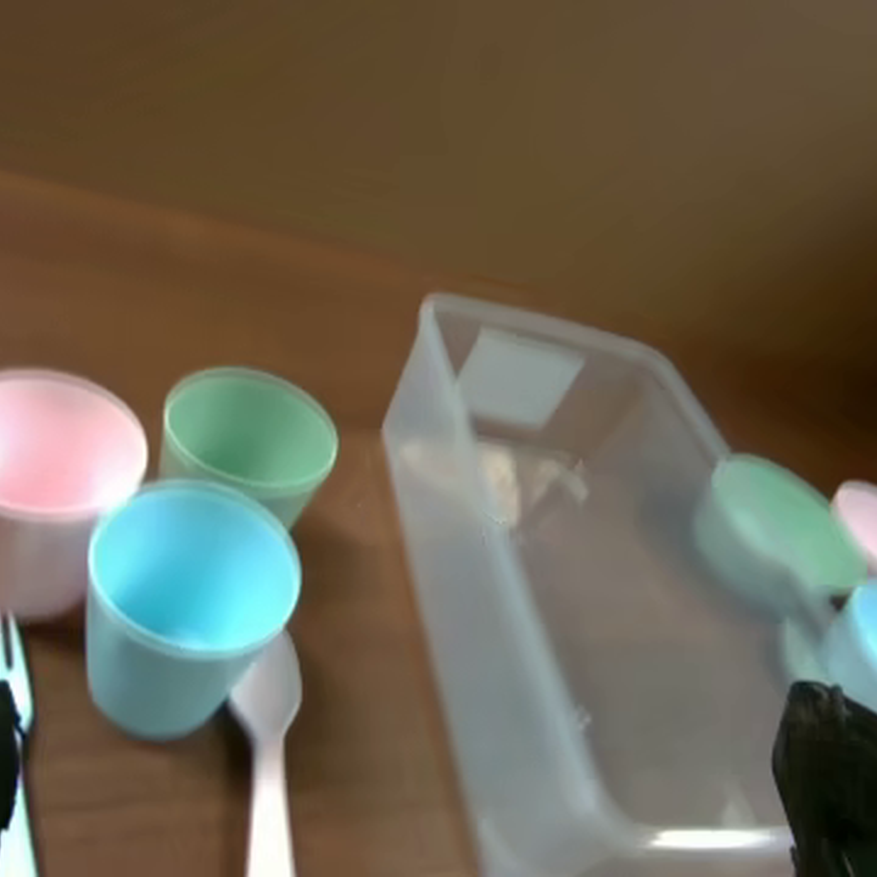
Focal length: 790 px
Q: From fingertips to the container @ <607, 658>, what's the distance? Reply in plain English.
A: The container @ <607, 658> sits 38.3 centimeters from the gripper's fingertips.
